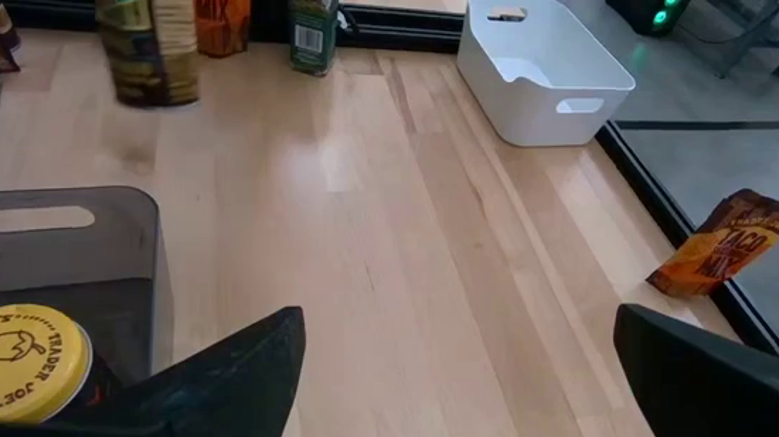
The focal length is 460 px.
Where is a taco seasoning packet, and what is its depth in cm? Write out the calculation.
Pixel: (749, 221)
Endpoints: (658, 289), (778, 201)
Span in the image = √((778 − 658)² + (289 − 201)²) = 149 px
True span ≈ 11.6 cm
Distance from the camera = focal length × true span / span in the image = 460 × 11.6 / 149 = 35.8 cm
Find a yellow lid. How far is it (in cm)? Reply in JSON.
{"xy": [23, 344], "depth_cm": 17.2}
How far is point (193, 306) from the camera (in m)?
0.319
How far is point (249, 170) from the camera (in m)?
0.408
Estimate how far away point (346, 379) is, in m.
0.309
